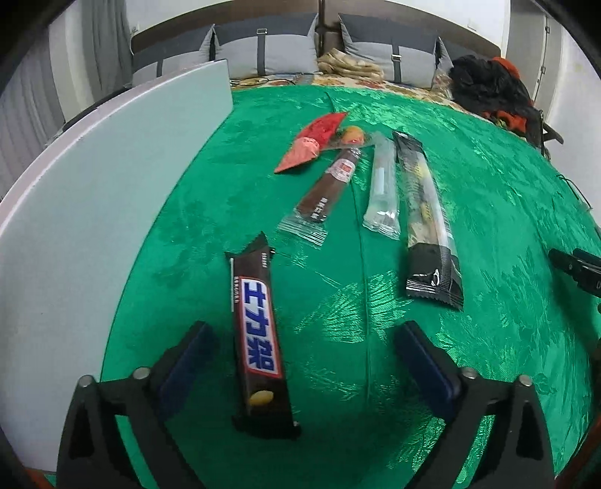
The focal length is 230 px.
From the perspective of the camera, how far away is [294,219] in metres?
0.157

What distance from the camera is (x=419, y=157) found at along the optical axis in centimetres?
19.6

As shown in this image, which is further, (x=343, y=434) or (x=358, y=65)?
(x=358, y=65)

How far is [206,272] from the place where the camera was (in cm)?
13.9

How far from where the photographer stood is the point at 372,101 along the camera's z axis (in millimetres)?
361

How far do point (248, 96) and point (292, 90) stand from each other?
96 millimetres

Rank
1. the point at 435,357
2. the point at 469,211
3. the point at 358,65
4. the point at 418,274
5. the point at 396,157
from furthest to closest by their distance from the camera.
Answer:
1. the point at 358,65
2. the point at 396,157
3. the point at 469,211
4. the point at 418,274
5. the point at 435,357

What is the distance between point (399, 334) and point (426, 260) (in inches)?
1.92

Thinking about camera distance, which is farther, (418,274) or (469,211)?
(469,211)

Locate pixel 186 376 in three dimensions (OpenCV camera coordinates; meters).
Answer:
(-0.048, 0.048, 0.077)

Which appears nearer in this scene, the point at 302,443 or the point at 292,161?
the point at 302,443

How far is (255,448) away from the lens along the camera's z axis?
80 mm

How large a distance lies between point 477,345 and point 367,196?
140 mm

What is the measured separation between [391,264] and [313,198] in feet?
0.230

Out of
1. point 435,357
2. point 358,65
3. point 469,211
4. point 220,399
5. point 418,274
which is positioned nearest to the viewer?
point 435,357

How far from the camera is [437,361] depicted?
72 mm

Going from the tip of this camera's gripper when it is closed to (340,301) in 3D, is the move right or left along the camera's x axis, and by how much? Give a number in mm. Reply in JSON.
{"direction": "right", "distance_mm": 20}

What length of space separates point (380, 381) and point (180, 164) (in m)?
0.250

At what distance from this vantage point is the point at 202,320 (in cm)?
12.0

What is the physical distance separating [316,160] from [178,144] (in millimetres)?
142

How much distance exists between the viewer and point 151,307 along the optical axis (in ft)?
0.402

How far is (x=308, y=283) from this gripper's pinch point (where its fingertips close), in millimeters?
21

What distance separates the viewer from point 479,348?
0.339ft

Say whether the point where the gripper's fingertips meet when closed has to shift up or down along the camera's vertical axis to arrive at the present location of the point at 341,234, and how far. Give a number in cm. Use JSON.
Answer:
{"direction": "up", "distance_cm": 5.1}

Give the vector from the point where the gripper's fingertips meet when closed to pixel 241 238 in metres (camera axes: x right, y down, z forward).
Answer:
(-0.042, -0.049, 0.025)

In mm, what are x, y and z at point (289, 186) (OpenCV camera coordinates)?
(-12, -61, 189)

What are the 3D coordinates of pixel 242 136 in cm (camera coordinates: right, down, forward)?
(-7.7, -15.5, 25.7)
